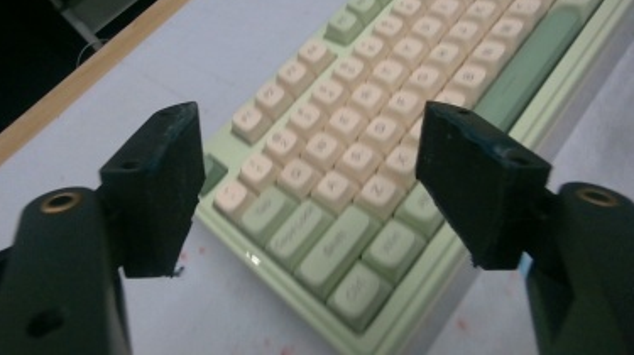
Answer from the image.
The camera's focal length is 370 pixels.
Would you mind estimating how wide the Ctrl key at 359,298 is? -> 1.8 centimeters or so.
